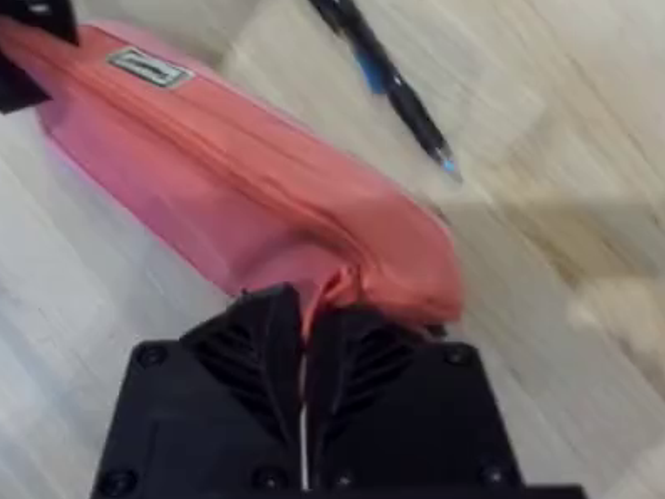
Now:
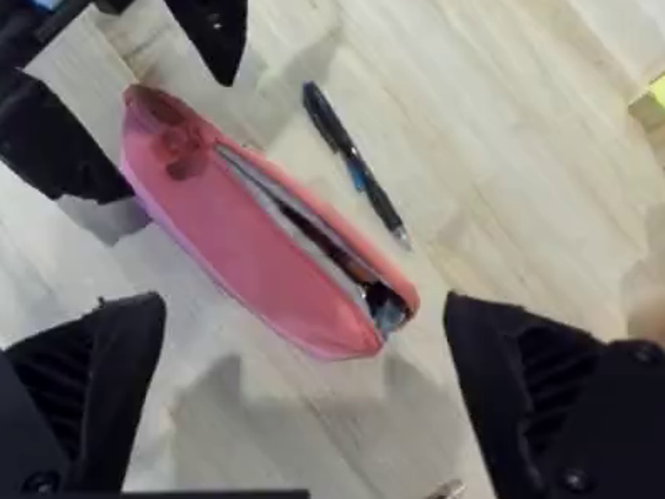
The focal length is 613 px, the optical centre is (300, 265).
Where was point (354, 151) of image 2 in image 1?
[365, 29]
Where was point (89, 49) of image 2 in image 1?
out of view
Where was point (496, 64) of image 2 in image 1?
out of view
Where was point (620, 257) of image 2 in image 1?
out of view
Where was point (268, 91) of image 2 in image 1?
out of view
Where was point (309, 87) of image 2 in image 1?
out of view
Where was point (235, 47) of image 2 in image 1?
out of view
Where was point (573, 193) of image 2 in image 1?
out of view
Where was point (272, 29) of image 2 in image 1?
out of view
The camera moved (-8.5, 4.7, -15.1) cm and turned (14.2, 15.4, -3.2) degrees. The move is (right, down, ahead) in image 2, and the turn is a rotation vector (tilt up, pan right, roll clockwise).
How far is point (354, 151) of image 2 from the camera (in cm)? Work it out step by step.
Match in image 1: (365, 29)
Lens distortion: small
With the camera's turn undone = (365, 29) rotated by (-14.2, -15.4, 3.2) degrees = (208, 190)
Shift in x = 208 − 354 = -146 px
Pixels from centre = 208 − 300 = -92 px
Depth = (focal length × move right − pixels from centre × move ahead) ÷ shift = (613 × (-8.5) − (-92) × (-15.1)) ÷ (-146) = (-5210.5 − 1389.2) ÷ (-146) = -6599.7 ÷ (-146) = 45.2 cm
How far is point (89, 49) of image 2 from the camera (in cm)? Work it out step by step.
Match in image 1: out of view, so can't triangulate
Depth by eye ≈ 45.7 cm
